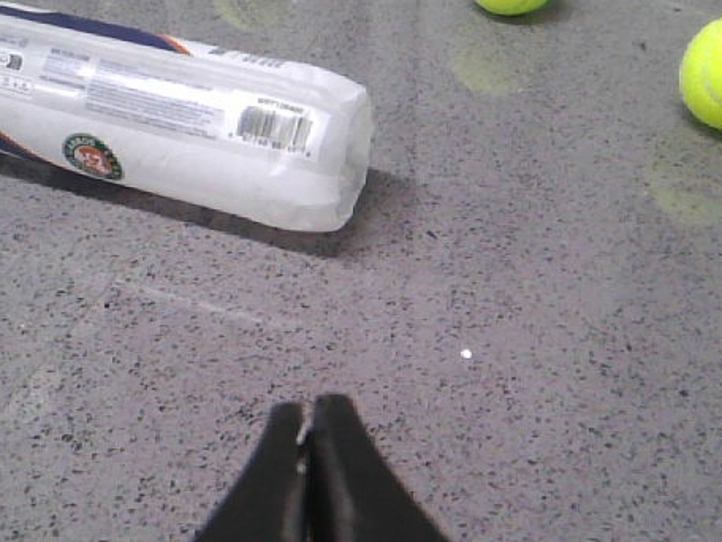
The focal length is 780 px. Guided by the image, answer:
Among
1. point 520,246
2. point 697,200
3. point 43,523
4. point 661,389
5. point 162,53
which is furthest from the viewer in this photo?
point 697,200

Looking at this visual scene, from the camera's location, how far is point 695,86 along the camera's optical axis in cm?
43.7

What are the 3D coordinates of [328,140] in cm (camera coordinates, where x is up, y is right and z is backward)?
(5.4, -1.3, -31.9)

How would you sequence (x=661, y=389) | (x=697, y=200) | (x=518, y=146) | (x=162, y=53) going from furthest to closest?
(x=518, y=146), (x=697, y=200), (x=162, y=53), (x=661, y=389)

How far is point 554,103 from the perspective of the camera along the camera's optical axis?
46.9 cm

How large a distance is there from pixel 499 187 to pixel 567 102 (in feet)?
0.341

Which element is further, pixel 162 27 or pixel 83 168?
pixel 162 27

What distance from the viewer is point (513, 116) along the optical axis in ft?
1.494

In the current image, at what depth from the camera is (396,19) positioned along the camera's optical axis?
541 millimetres

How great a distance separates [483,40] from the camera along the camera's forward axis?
1.726 ft

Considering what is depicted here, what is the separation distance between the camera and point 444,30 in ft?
1.748

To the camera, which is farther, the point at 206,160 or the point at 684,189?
the point at 684,189

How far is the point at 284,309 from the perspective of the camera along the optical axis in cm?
32.7

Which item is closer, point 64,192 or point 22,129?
point 22,129

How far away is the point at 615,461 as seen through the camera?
285 millimetres

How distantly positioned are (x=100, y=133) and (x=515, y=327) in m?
0.199

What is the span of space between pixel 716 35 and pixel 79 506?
1.272 feet

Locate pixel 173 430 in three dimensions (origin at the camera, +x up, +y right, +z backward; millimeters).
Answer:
(-57, -67, -279)

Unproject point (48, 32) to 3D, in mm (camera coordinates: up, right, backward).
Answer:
(110, -144, -349)

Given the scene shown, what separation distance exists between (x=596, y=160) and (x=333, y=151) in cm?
17.4

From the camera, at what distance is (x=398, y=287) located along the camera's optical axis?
34.2cm

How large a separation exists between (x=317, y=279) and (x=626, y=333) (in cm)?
13.0

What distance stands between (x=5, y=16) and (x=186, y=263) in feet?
0.483
